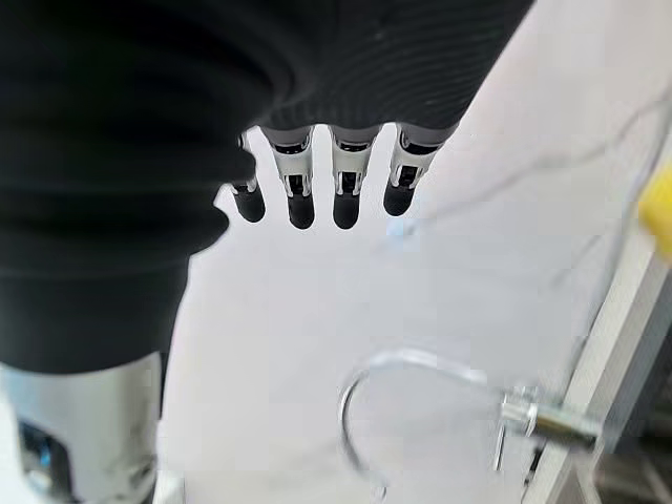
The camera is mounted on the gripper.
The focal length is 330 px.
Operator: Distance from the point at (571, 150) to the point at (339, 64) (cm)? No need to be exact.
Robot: 48 cm
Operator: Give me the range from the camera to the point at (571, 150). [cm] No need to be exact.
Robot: 42 cm
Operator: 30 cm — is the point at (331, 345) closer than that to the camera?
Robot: No
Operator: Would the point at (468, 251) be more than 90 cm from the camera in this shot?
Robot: No
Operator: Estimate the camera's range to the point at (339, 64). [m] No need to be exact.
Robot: 0.06 m
